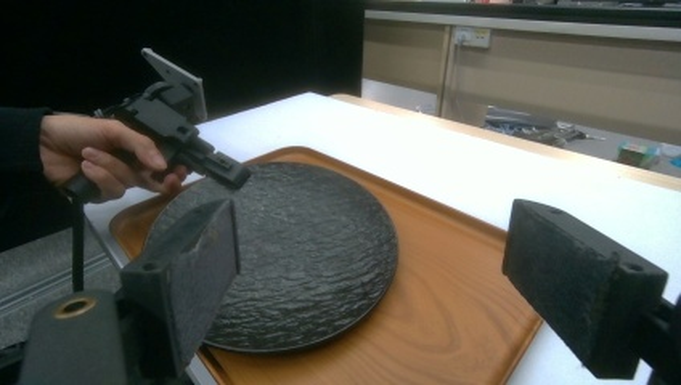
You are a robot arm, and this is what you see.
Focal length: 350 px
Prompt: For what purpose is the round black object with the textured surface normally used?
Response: It is normally used for serving food.

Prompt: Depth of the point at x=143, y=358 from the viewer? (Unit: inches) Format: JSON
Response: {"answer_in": 2.5}

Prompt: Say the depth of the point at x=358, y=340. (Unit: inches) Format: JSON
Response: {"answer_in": 9.6}

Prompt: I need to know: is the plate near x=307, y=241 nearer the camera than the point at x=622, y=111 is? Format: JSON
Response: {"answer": true}

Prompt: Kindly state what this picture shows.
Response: The picture shows a textured black plate on a brown tray, with a hand holding a dark device on the left and gripper jaws in the foreground.

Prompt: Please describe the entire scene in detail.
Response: A round black plate with a textured surface rests on a brown wooden-looking tray, which lies on a white tabletop. On the left, a person's hand holds a dark handheld device, while two dark gripper jaws extend into the foreground. A dark area fills the upper left of the background, and a beige partition with a pale ledge stands at the upper right.

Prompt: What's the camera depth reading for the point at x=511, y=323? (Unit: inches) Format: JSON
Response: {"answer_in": 10.0}

